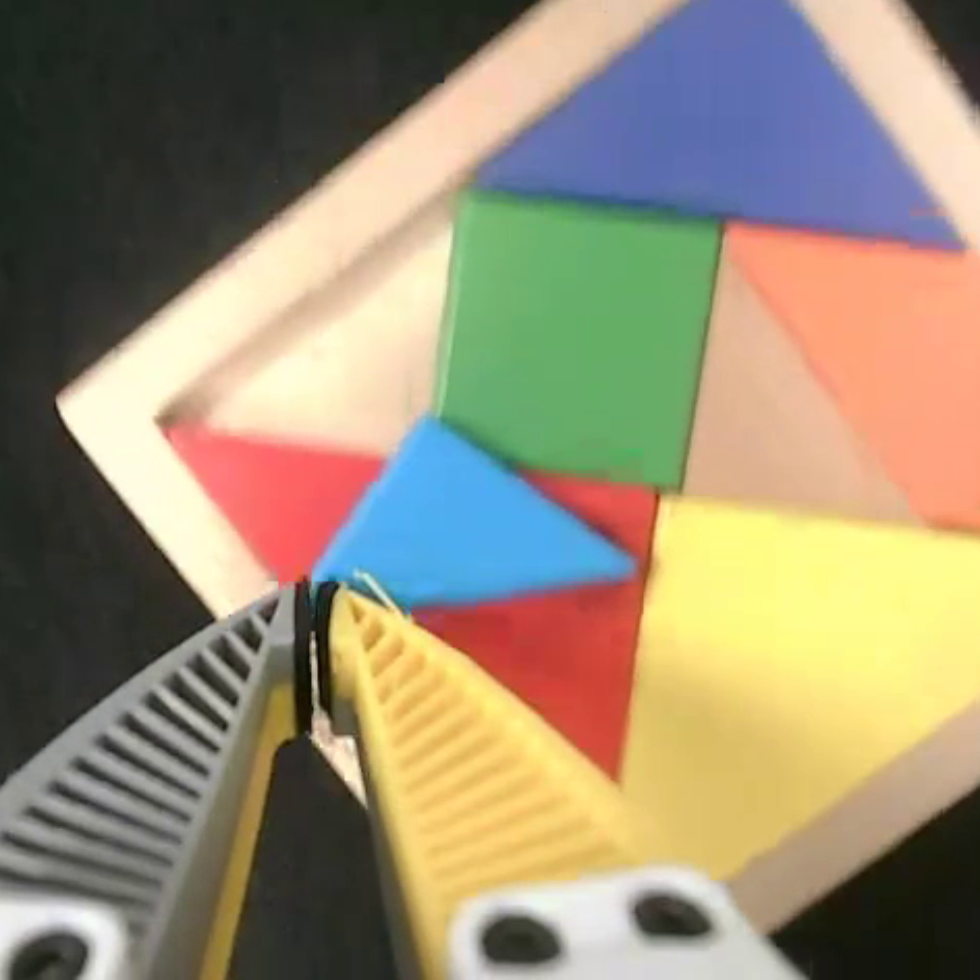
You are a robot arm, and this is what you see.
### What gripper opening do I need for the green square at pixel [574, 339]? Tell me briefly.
The physical width of the green square at pixel [574, 339] comes out to 3.6 centimeters.

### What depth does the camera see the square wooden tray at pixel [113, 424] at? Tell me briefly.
The depth of the square wooden tray at pixel [113, 424] is 13.5 centimeters.

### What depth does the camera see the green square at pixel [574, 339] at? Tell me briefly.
The green square at pixel [574, 339] lies at roughly 13.1 centimeters from the camera.

